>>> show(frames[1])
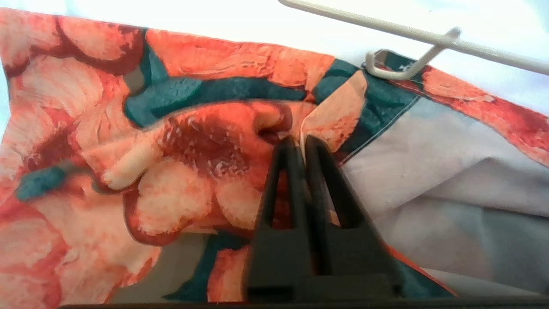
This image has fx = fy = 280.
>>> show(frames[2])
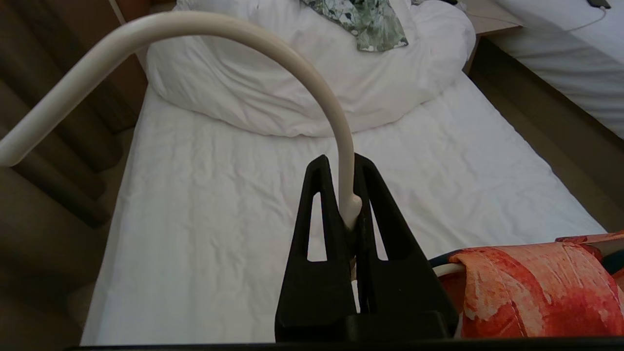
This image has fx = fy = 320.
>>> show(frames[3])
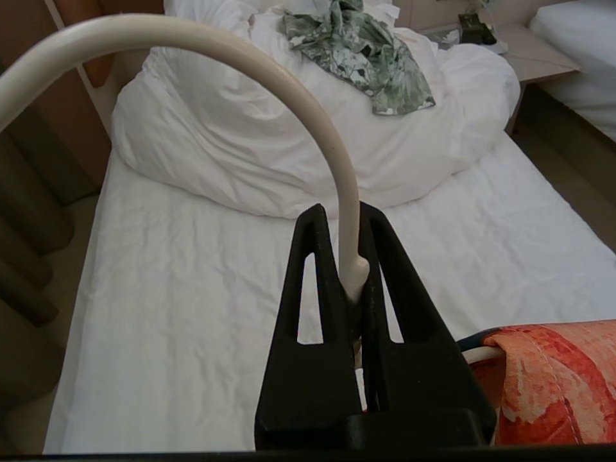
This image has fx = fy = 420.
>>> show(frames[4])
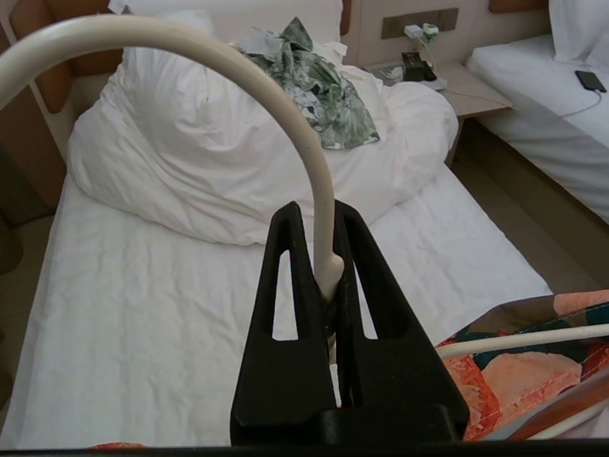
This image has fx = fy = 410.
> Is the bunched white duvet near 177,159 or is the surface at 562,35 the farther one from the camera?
The surface at 562,35.
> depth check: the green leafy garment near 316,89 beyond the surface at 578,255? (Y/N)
N.
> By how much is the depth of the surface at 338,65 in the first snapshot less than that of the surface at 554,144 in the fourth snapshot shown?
148 centimetres.
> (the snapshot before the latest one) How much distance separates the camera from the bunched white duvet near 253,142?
98 centimetres.
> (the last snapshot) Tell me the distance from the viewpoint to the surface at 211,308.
93 centimetres.
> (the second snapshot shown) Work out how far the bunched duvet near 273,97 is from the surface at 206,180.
31 centimetres.
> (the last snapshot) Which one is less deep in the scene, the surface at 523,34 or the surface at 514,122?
The surface at 514,122.
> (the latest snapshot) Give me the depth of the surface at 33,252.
179 centimetres.
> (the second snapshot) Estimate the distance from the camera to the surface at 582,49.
126 centimetres.
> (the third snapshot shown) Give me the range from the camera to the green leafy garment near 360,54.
91 centimetres.
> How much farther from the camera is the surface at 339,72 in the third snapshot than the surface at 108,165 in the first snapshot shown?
77 centimetres.
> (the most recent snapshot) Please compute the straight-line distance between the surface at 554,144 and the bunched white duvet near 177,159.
141 centimetres.
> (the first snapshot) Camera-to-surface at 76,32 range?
15 centimetres.
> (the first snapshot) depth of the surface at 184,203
12 centimetres.
